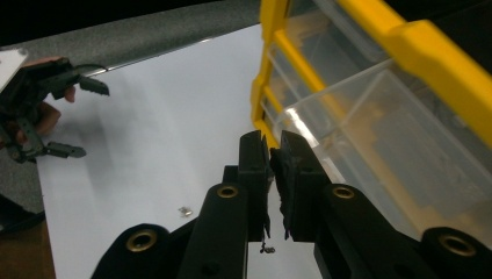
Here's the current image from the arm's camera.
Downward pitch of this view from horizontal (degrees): 65
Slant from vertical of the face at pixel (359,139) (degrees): 1
